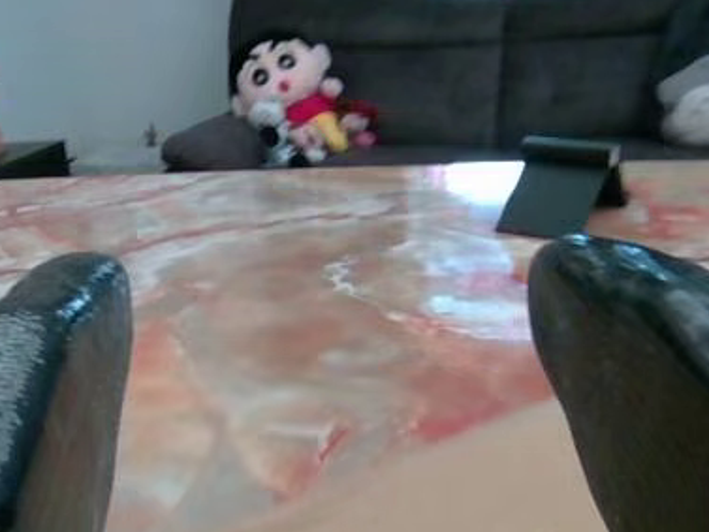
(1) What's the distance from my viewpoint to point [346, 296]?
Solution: 51.1 centimeters
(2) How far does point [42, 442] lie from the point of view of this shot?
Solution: 5.8 centimeters
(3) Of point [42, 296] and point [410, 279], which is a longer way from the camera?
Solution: point [410, 279]
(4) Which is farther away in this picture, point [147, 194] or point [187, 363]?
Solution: point [147, 194]
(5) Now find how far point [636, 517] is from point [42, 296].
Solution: 6.5 centimeters
